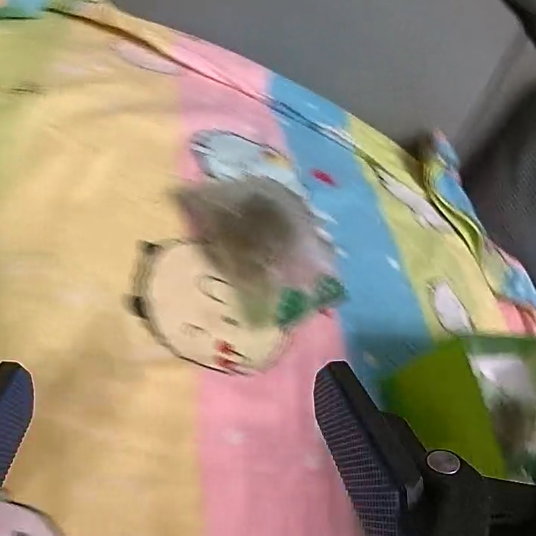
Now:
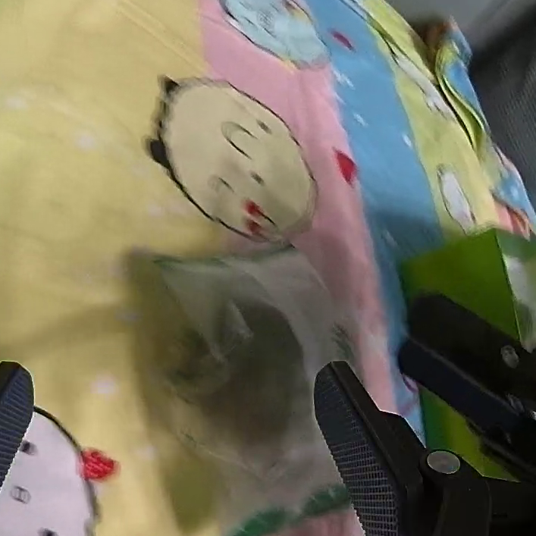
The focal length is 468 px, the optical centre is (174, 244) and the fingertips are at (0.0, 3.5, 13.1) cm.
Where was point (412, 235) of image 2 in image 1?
[396, 353]
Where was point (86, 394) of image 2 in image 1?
[74, 500]
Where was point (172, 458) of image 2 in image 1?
out of view
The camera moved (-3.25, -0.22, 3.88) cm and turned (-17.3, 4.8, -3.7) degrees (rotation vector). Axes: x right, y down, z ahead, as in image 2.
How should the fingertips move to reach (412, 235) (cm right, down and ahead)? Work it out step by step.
In image 1: (396, 353)
Lens distortion: significant, but it mostly cancels in the depth
Corrected for the turn = (396, 353) rotated by (17.3, -4.8, 3.7) degrees = (342, 220)
Shift in x = 342 − 412 = -70 px
Pixels from centre = 342 − 174 = 168 px
Depth = (focal length × move right − pixels from centre × move ahead) ÷ shift = (468 × (-3.25) − 168 × 3.88) ÷ (-70) = (-1521 − 651.84) ÷ (-70) = -2172.84 ÷ (-70) = 31.0 cm
Right of the camera ≈ 17.3 cm
Down from the camera ≈ -0.7 cm
Offset = (right, down, depth) − fingertips = (17.3, -0.7, 31.0) − (0.0, 3.5, 13.1) = (17.3, -4.2, 17.9) cm
Between the fingers? no
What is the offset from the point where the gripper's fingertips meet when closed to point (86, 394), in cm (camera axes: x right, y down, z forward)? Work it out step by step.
In image 1: (74, 500)
Lens distortion: too large to triangulate
Estimated depth ≈ 14.8 cm
Right of the camera ≈ -2.9 cm
Down from the camera ≈ 5.0 cm
Offset = (right, down, depth) − fingertips = (-2.9, 5.0, 14.8) − (0.0, 3.5, 13.1) = (-2.9, 1.5, 1.7) cm
Between the fingers? no
